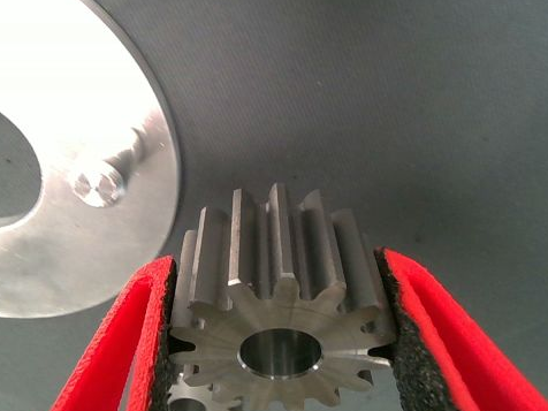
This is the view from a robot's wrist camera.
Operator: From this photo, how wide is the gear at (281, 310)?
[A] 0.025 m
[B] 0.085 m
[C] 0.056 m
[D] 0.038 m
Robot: [D] 0.038 m
